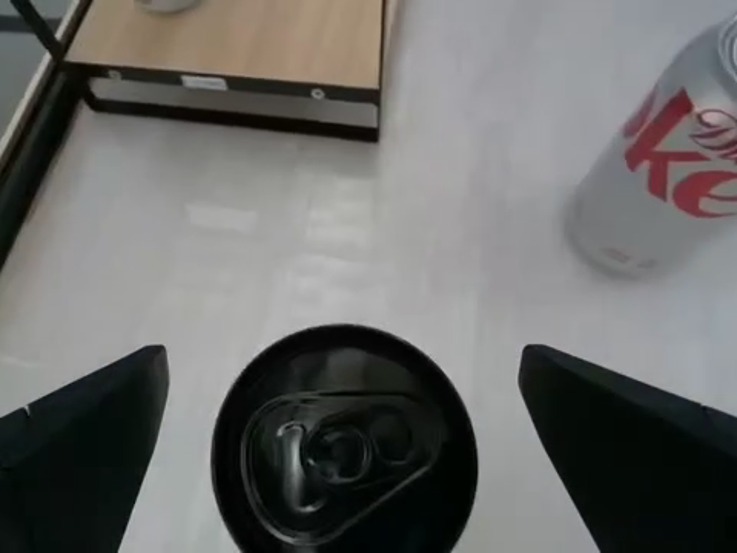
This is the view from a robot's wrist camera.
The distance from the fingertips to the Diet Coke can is 17.3 cm.
